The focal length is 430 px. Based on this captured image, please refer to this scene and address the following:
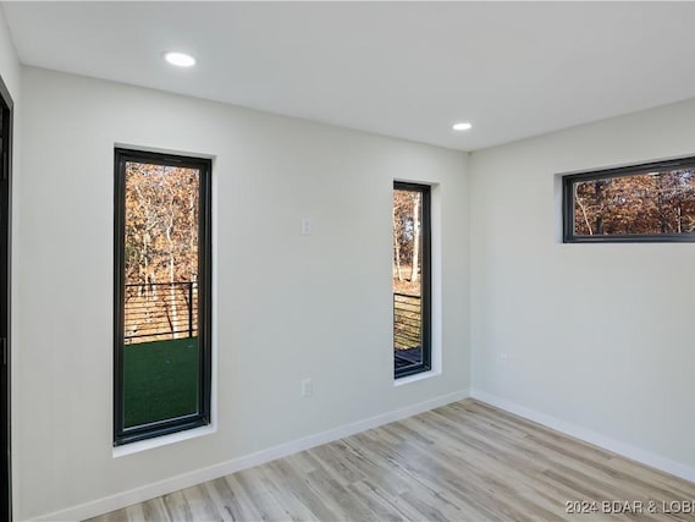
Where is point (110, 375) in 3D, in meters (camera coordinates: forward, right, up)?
(2.43, -1.34, -0.65)

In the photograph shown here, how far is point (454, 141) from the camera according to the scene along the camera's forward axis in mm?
3722

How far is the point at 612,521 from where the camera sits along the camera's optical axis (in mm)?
2333

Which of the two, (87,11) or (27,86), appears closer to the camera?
(87,11)

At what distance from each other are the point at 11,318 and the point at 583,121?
12.3 feet

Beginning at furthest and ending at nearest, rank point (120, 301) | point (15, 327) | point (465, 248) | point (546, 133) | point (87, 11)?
point (465, 248), point (546, 133), point (120, 301), point (15, 327), point (87, 11)

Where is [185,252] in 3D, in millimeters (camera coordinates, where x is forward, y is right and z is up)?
(2786, -1054, 55)

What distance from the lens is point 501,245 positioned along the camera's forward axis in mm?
3914

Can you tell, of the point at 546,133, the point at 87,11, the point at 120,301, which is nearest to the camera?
the point at 87,11

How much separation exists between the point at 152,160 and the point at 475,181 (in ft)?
9.39

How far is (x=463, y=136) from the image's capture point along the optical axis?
356 cm

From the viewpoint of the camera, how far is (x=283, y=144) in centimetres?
304

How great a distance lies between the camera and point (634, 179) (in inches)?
124

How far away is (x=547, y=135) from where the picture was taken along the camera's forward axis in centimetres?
350

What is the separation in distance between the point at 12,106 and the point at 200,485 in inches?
90.5

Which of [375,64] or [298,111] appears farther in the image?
[298,111]

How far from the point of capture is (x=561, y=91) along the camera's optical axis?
101 inches

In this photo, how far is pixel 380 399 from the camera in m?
3.61

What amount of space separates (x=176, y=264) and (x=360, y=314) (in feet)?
4.81

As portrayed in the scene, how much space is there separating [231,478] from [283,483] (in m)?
0.35

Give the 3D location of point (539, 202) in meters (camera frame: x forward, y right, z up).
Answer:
(3.58, 1.61, 0.49)

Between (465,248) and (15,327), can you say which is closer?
(15,327)

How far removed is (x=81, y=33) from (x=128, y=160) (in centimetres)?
80
